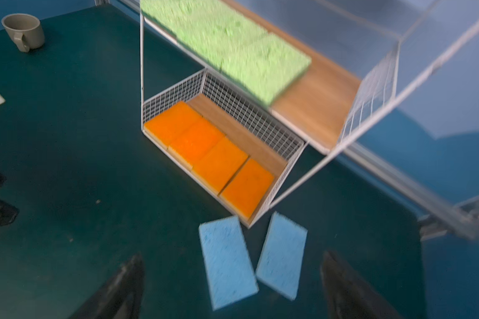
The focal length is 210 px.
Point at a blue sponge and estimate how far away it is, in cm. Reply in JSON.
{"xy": [230, 271], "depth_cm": 35.0}
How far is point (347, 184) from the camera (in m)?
0.554
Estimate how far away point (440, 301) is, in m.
0.418
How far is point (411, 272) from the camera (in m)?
0.460
